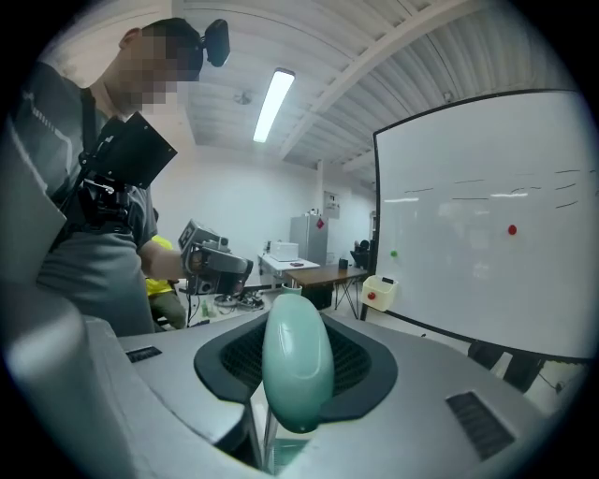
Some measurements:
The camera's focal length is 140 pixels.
**If I'm looking through this camera, how far away is the point at x=333, y=176? No need to be exact.**
Roughly 382 centimeters.

**Depth of the point at x=251, y=283 from the viewer? No need to be exact.**
It's roughly 312 centimeters from the lens.

**Would the point at x=200, y=257 be farther from the viewpoint than the point at x=272, y=248?**
no

**Is the point at x=213, y=214 at less than 100 centimeters from the camera?**
no

**Distance of the point at x=321, y=217 from the lens? No need to be exact.**
Maybe 302 centimeters.

**The point at x=226, y=178 is how far from the camera? No need to be exact.**
The depth is 280 centimeters.

